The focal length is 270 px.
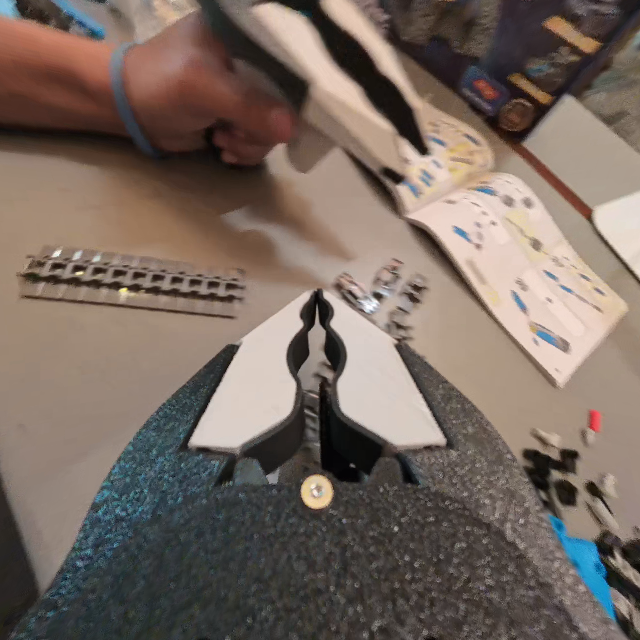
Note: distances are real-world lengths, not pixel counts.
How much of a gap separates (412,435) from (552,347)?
22.6cm

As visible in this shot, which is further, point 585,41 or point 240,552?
point 585,41

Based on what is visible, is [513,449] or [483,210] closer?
[513,449]

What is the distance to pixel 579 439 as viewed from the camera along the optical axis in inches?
7.74

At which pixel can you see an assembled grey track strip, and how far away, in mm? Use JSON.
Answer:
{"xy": [131, 284], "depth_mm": 178}

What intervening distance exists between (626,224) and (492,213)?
0.176 m

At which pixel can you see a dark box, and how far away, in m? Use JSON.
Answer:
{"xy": [519, 69], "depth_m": 0.273}

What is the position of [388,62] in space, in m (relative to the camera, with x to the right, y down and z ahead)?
(0.039, -0.144, 0.150)

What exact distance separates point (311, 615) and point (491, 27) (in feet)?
1.445

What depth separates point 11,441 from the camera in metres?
0.144

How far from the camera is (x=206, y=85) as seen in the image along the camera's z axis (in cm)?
15.2

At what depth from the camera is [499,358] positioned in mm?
211

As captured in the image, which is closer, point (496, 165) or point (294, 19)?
point (294, 19)

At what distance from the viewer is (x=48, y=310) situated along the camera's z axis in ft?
0.558

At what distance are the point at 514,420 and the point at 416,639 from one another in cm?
20.5

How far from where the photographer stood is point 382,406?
7.3 cm

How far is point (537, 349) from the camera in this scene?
0.215 meters

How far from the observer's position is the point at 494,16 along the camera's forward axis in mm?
262

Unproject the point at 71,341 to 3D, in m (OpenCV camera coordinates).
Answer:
(-0.154, 0.013, 0.166)
